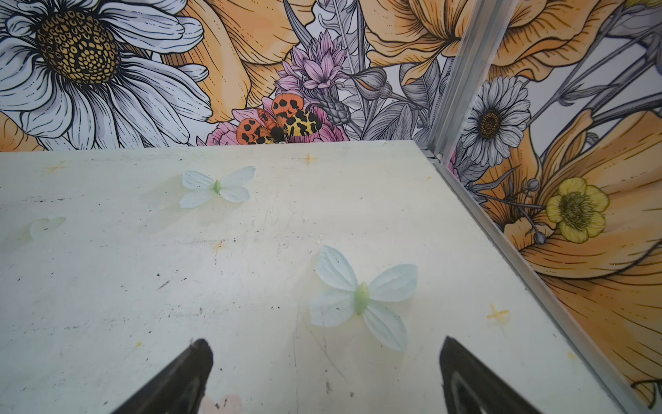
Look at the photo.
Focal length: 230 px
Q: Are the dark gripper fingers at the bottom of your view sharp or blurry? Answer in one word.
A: Blurry
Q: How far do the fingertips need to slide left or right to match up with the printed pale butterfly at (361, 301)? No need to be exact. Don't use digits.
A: right four centimetres
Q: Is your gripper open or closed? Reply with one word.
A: Open
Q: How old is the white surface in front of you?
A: I can't tell from a photo.
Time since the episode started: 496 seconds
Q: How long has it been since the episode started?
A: 496 seconds
